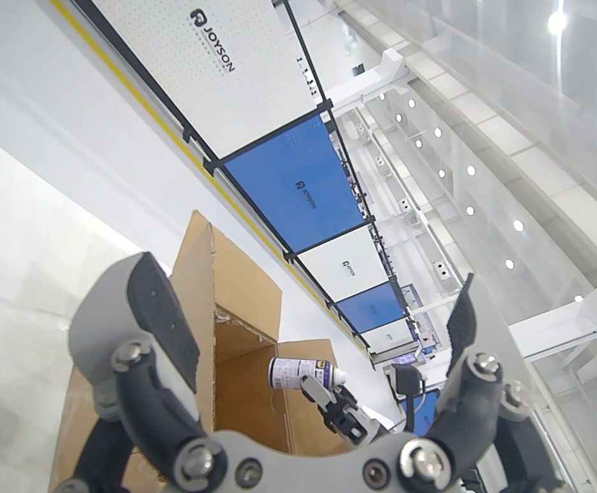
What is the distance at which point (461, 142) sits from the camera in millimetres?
6701

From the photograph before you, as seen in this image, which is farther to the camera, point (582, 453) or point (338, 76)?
point (338, 76)

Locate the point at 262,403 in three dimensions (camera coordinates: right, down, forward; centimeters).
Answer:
(-6.3, 27.7, 52.2)

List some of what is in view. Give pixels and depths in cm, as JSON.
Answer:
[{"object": "box", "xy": [245, 331], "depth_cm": 54.5}, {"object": "held can", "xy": [305, 372], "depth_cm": 43.5}]

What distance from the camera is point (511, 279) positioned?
6.526 metres

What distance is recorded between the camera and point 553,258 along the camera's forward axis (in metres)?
5.550

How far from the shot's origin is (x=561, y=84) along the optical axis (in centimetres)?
460.8

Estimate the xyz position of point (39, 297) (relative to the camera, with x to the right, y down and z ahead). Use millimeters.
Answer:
(-345, 67, 401)

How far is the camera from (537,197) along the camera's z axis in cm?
552.0

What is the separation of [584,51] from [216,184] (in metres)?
5.627

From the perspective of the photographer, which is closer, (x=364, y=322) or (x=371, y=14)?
(x=364, y=322)

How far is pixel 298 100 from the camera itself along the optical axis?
236.6cm

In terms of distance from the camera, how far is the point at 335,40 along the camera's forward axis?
7.746m

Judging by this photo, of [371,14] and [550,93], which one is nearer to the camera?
[550,93]

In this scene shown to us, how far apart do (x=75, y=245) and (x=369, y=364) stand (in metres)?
5.926

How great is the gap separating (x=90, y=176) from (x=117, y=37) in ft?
3.582

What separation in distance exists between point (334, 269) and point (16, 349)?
3.759 m

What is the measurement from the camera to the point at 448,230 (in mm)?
7396
